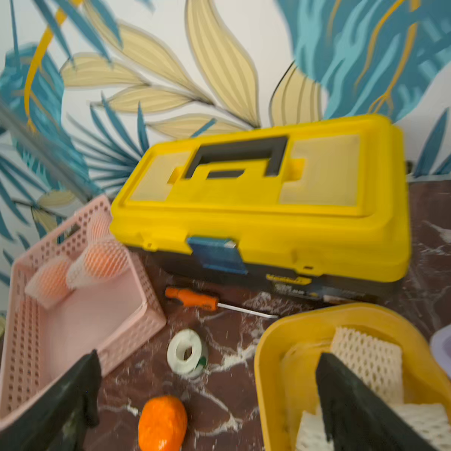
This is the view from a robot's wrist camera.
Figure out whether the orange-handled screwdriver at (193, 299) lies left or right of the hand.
Going by the photo, left.

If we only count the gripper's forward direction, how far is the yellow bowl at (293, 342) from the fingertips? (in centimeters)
Estimated 16.0 centimeters.

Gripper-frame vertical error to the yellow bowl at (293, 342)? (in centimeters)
The up/down offset of the yellow bowl at (293, 342) from the tool axis, in the gripper frame, is 17.9 centimeters down.

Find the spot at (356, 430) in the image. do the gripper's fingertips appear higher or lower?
In the image, the gripper's fingertips appear higher than the spot at (356, 430).

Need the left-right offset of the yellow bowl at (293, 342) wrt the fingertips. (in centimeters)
10.8 centimeters to the right, more or less.

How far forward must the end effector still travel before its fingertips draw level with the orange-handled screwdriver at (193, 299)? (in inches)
Around 9.8 inches to go.

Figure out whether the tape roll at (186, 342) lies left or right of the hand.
It's left for the tape roll at (186, 342).

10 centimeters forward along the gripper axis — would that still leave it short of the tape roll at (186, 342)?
yes

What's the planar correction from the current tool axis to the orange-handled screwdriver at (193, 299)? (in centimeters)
Go 2.3 centimeters to the left and 19.7 centimeters down.

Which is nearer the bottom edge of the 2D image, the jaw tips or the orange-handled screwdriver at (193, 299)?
The jaw tips are nearer the bottom of the 2D image than the orange-handled screwdriver at (193, 299).

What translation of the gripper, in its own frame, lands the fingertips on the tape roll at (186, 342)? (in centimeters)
The TCP reaches the tape roll at (186, 342) after a tool-frame translation of 3.1 centimeters to the left, 22.1 centimeters down and 19.3 centimeters forward.

